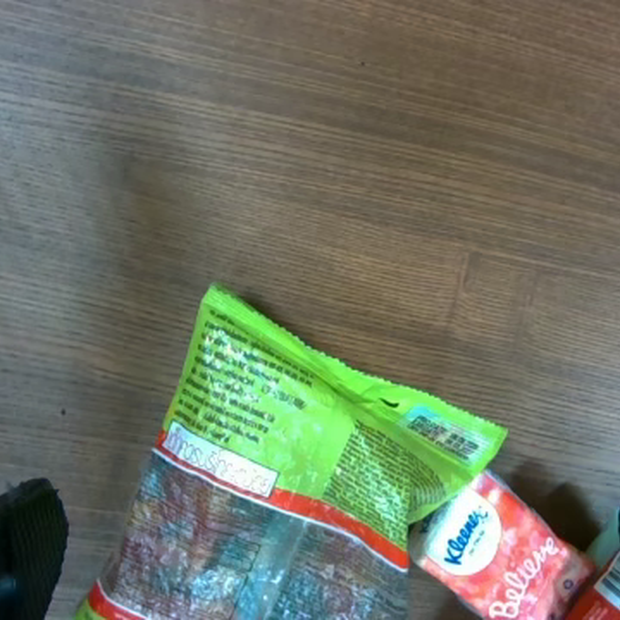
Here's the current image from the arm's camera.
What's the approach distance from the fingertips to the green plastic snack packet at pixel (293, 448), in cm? 10.5 cm
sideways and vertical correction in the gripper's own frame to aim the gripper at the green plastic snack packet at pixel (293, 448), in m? Left 0.020 m / down 0.075 m
